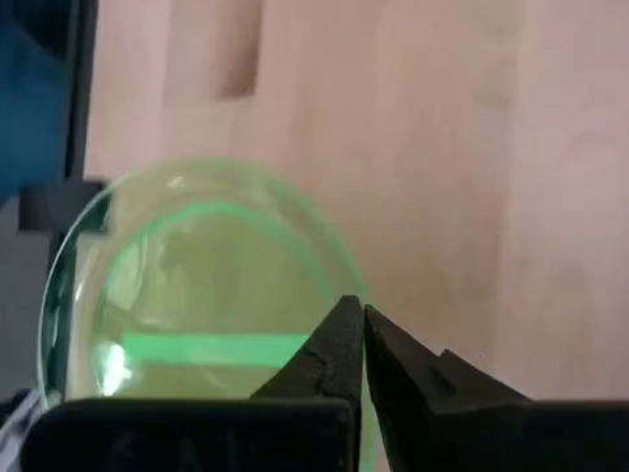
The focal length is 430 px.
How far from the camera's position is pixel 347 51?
0.553ft

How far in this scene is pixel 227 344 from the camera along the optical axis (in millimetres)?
184

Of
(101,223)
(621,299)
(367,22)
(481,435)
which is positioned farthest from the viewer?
(101,223)

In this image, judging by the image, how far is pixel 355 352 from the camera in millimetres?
74

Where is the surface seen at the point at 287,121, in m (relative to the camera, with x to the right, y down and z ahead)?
(-0.011, -0.047, 0.178)

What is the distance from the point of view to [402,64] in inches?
6.29

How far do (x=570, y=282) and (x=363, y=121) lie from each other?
9.1 cm

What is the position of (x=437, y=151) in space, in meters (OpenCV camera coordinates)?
(0.044, -0.030, 0.154)

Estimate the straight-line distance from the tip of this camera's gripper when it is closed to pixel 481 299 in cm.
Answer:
6.0

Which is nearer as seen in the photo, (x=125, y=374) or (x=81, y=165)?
(x=125, y=374)

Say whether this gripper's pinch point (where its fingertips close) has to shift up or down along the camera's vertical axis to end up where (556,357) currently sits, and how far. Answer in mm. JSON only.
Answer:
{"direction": "down", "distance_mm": 20}

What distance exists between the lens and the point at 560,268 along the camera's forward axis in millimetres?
137

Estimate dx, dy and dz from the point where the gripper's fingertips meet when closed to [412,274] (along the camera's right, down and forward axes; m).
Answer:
(0.025, -0.005, 0.046)

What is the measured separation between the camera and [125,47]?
21.4cm

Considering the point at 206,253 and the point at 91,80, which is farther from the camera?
the point at 91,80

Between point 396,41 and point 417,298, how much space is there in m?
0.10

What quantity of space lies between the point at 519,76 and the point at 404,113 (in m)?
0.04

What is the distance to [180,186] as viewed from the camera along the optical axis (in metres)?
0.20

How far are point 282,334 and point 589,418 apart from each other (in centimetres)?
14.6

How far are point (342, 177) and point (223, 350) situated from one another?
0.294 ft

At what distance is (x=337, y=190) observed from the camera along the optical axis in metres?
0.17

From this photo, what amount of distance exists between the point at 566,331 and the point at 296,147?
0.385ft

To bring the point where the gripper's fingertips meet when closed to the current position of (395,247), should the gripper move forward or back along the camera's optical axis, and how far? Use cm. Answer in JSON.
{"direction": "forward", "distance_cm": 4.9}

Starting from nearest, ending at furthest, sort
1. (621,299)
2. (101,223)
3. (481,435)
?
(481,435)
(621,299)
(101,223)

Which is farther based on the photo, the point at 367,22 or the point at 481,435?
the point at 367,22

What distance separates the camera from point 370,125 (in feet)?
0.54

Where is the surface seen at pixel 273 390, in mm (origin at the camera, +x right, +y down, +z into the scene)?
(-6, 22, 61)
